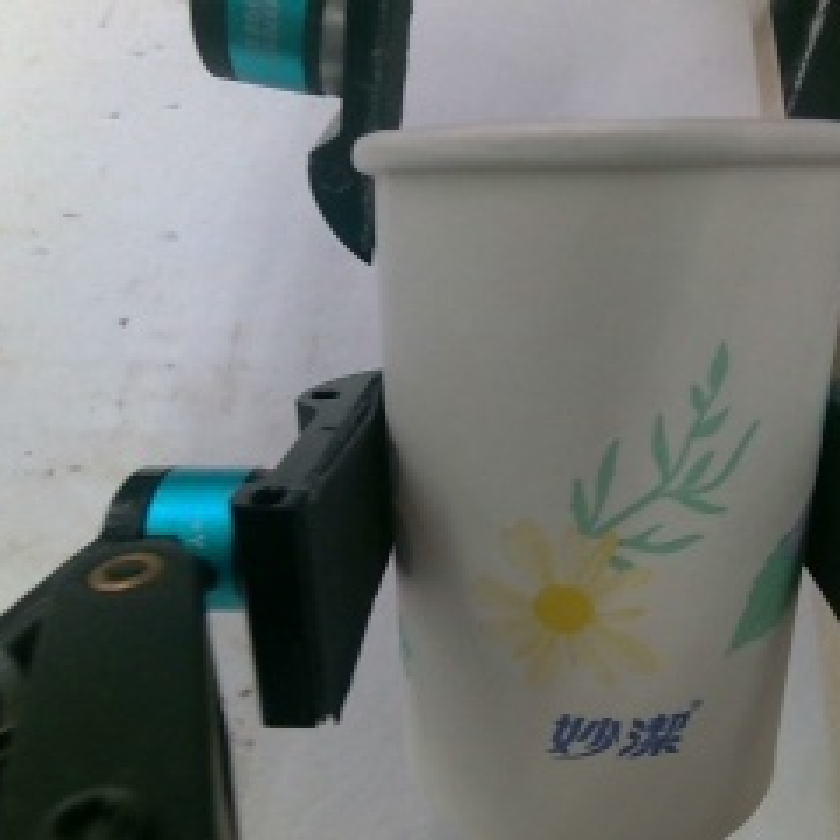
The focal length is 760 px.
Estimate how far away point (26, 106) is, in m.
0.252
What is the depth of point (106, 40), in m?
0.267
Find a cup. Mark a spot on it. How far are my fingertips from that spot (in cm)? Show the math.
Where the fingertips would meet: at (589, 469), depth ≈ 11.4 cm
Cup: at (610, 253), depth ≈ 6.3 cm
Ahead = object depth − fingertip depth = 6.3 − 11.4 = -5.1 cm
Right of the fingertips ≈ -0.3 cm
Down from the fingertips ≈ -2.1 cm
Distance = √(ahead² + right² + down²) = √((-5.1)² + (-0.3)² + (-2.1)²) = 5.5 cm
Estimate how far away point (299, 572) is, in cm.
6.8
